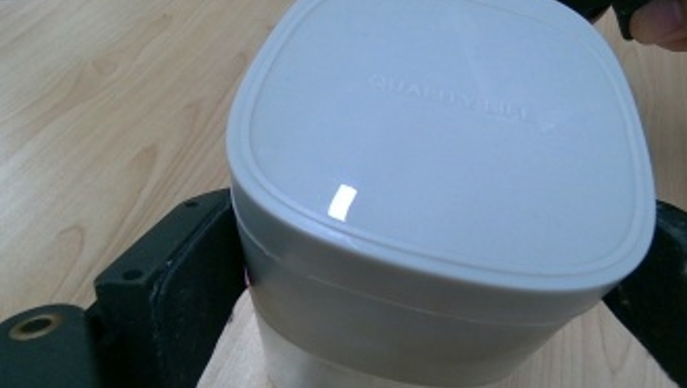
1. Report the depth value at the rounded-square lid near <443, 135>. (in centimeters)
I'd say 7.2 cm.
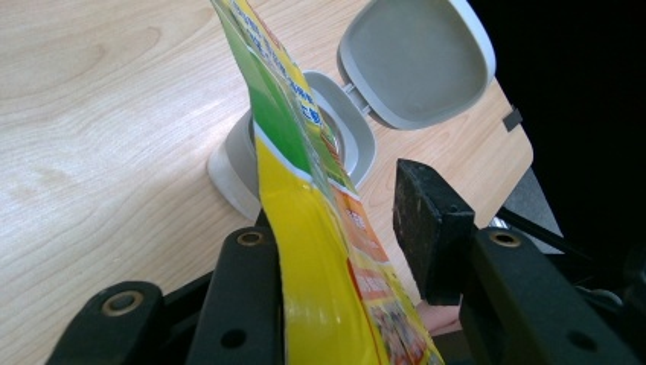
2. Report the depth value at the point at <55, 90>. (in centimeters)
I'd say 21.6 cm.
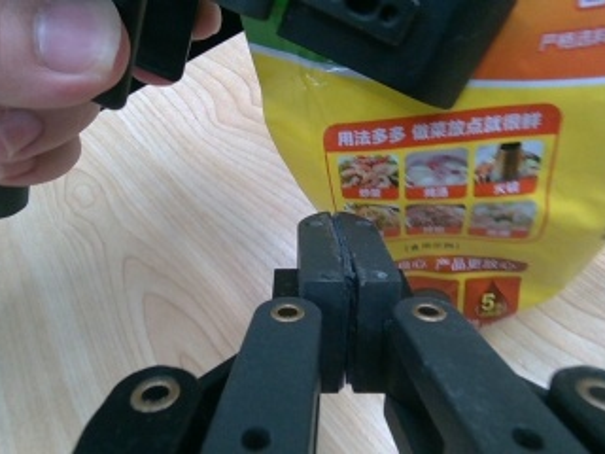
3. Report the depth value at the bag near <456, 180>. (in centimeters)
I'd say 9.9 cm.
